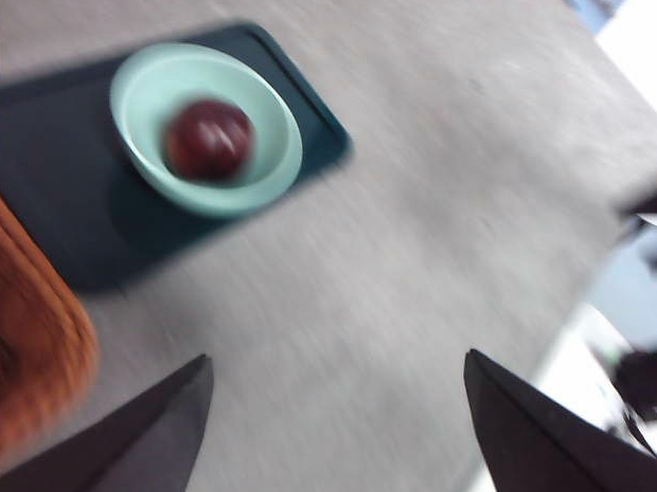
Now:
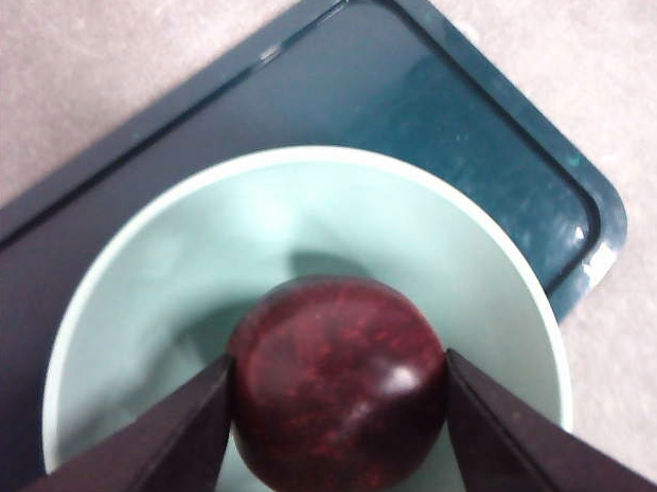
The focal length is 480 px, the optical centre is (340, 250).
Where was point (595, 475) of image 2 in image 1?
on the gripper
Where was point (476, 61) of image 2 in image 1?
[295, 73]
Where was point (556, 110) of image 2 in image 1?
[330, 104]
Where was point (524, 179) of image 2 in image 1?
[310, 124]
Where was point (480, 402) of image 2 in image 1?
on the gripper
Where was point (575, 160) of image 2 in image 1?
[334, 121]
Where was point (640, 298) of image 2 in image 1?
[356, 182]
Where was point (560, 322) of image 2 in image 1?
[316, 177]
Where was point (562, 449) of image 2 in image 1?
on the gripper
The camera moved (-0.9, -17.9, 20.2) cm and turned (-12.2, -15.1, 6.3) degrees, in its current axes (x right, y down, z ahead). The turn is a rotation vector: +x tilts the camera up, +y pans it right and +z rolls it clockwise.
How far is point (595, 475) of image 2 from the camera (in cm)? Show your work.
In image 1: it moves with the camera, so can't triangulate
Depth ≈ 7.0 cm
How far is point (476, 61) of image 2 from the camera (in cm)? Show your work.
In image 1: (295, 73)
Lens distortion: small
With the camera's turn undone = (295, 73) rotated by (12.2, 15.1, -6.3) degrees = (397, -57)
Disparity in y = -57 - 61 = -118 px
Pixels from centre = -57 - 250 = -307 px
Depth = (focal length × move down - pixels from centre × move ahead) / disparity = (480 × (-17.9) - (-307) × 20.2) / (-118) = (-8592 - (-6201.4)) / (-118) = -2390.6 / (-118) = 20.3 cm
